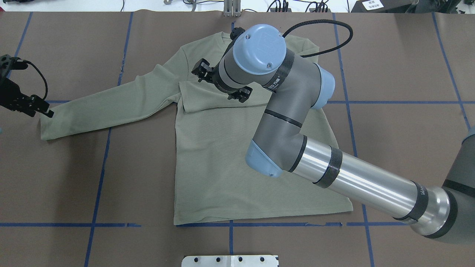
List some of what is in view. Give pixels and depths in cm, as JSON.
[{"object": "aluminium frame post", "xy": [231, 8], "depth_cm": 99.1}]
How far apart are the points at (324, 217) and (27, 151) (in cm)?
94.4
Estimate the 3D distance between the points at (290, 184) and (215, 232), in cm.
26.3
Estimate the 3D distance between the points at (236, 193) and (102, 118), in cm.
51.2
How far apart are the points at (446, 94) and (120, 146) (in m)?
1.138
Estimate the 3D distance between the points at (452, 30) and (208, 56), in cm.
96.7
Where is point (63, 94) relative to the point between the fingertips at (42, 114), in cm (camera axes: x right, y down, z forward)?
3.2, -7.3, 5.3
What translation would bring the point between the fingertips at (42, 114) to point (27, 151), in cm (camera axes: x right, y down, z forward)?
-3.2, 12.0, -1.9
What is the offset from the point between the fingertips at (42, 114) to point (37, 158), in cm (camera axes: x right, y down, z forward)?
0.3, 14.2, -2.4
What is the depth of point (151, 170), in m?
0.814
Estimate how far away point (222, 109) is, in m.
0.886
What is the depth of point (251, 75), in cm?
44.6
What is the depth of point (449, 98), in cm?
91.1
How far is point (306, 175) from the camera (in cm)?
47.3
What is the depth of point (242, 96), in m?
0.639
